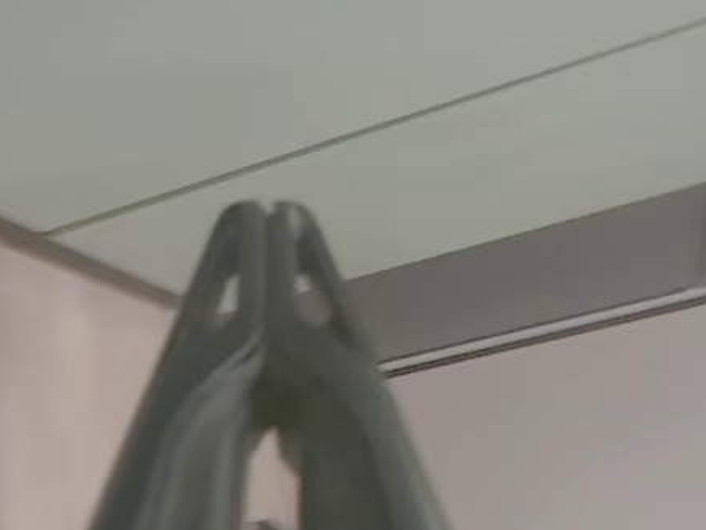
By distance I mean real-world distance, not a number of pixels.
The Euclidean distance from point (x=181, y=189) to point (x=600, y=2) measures 16.0 inches.
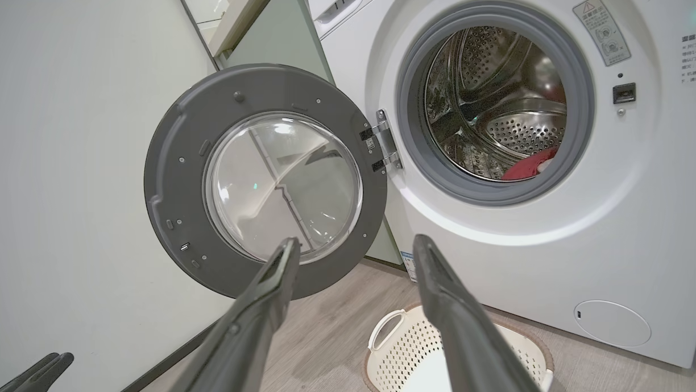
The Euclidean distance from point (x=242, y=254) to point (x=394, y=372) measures 15.2 inches.
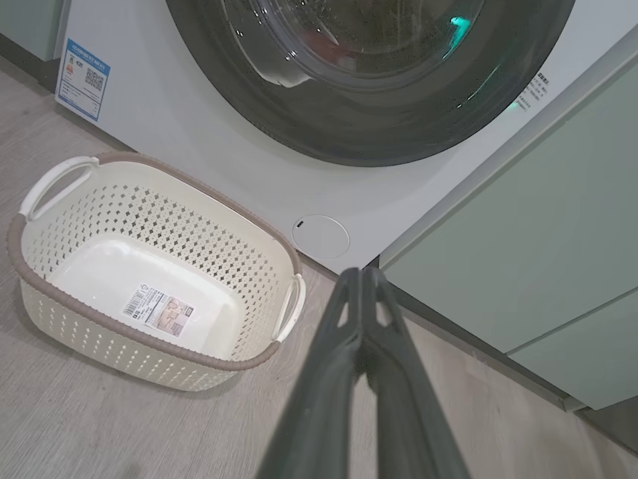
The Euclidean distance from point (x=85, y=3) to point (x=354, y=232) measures 20.4 inches.
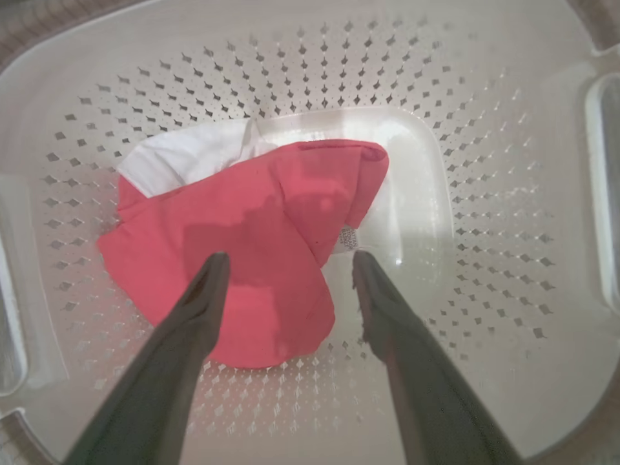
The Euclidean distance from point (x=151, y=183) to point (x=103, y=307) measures 3.9 inches.
